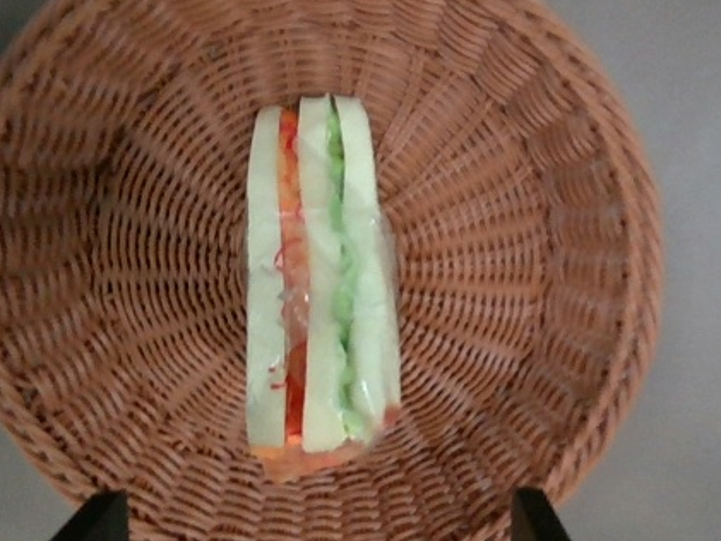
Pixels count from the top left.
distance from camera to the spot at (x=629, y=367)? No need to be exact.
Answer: 11in.
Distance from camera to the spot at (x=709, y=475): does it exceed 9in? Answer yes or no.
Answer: Yes.
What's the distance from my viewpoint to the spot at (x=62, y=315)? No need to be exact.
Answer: 12in.
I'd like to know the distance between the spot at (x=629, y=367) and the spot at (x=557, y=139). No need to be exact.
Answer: 4in.
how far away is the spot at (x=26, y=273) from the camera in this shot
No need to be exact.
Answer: 12in.
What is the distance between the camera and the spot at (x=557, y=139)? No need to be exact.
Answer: 11in.
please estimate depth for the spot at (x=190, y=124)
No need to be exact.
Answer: 12in.
